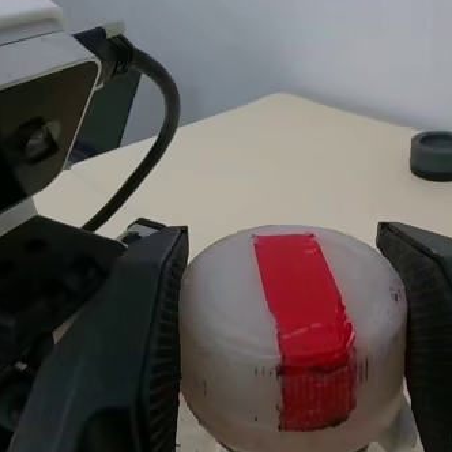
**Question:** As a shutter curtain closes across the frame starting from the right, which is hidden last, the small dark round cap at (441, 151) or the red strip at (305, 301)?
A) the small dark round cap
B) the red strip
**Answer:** B

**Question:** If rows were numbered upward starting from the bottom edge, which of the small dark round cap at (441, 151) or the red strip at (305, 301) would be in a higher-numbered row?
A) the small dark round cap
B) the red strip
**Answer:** A

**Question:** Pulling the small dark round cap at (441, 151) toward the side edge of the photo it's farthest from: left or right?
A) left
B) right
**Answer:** A

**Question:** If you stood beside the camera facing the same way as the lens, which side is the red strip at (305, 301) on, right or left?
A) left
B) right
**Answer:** B

